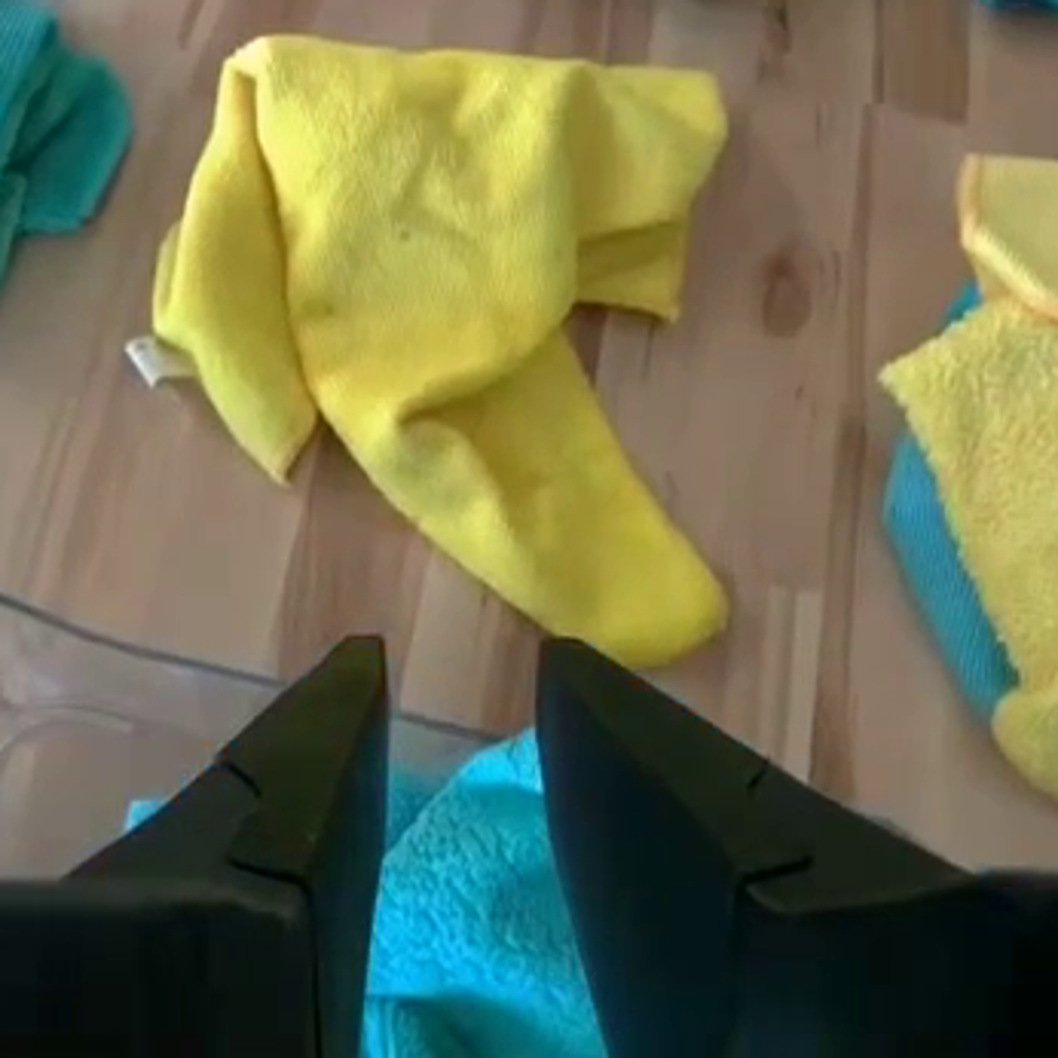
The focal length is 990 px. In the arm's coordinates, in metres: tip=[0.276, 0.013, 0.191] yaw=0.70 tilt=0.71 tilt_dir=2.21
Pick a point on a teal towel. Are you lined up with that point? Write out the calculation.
Teal towel: pixel (451, 873)
Going straight down, the gripper lands at: (381, 815)
Error right in the image ≈ 0.013 m
Error up in the image ≈ -0.017 m
Image right, in the arm's axes = (cos(yaw), sin(yaw)) = (cos(0.70), sin(0.70)) = (0.765, 0.644)
Image up, in the arm's axes = (-sin(yaw), cos(yaw)) = (-0.644, 0.765)
Move = error right * image right + error up * image up = 0.013 * (0.765, 0.644) + (-0.017) * (-0.644, 0.765) = (0.021, -0.005) m
Goal = tip + move = (0.276, 0.013) + (0.021, -0.005) = (0.297, 0.008) m
Length of the move = sqrt(0.021^2 + (-0.005)^2) = 0.022 m
Lined up (within 0.02 m)? 0.022 >= 0.02, so no
